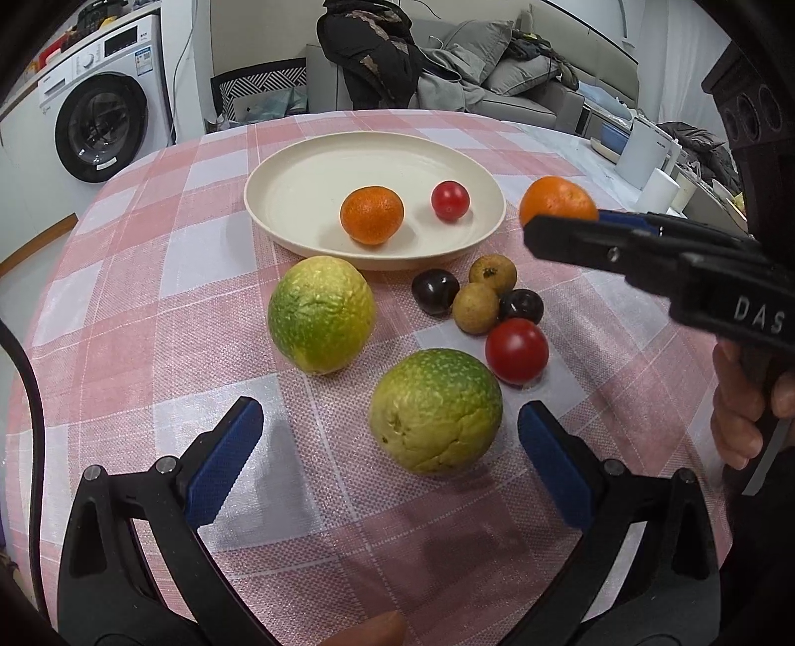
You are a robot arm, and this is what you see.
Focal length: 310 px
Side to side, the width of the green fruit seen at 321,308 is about 4 cm.
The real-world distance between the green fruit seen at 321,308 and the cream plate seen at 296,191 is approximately 16 cm.
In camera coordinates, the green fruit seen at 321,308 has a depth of 11 cm.
